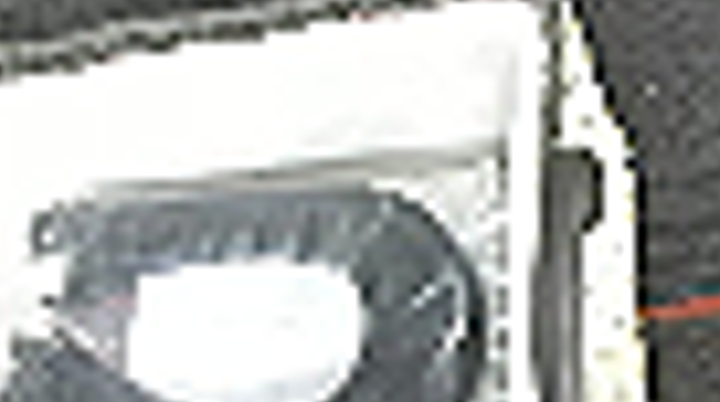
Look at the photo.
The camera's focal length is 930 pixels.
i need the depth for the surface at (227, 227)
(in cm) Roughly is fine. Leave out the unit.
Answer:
47
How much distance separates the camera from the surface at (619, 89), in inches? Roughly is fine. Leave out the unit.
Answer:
20
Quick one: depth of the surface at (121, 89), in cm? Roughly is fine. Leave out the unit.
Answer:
43
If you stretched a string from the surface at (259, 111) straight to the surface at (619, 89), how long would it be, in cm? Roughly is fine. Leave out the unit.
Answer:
20
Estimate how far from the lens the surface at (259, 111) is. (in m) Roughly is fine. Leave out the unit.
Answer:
0.44
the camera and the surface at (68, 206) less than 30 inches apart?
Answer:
Yes
